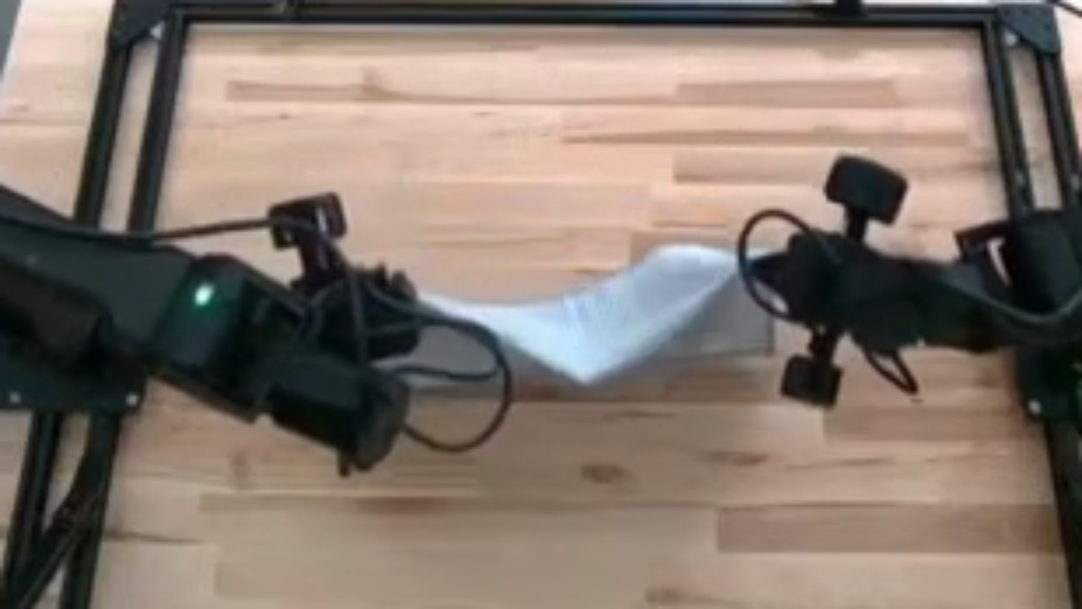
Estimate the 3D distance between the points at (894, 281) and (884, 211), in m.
0.158
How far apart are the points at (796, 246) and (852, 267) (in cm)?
4.1
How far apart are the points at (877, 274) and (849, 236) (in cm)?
13.6
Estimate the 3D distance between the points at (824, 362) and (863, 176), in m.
0.139
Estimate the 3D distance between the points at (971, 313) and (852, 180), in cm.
14.7
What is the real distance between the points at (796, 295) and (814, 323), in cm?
2.2
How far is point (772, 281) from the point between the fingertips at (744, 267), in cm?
3.9
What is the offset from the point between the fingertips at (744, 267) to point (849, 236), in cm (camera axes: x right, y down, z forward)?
6.9, -2.8, -5.9
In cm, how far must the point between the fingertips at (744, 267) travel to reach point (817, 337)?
9.7
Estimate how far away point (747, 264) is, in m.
0.891
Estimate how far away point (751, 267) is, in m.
0.895
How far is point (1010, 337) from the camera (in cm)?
70.1
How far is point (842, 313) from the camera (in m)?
0.763
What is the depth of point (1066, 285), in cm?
69.8
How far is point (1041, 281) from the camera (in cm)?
70.6
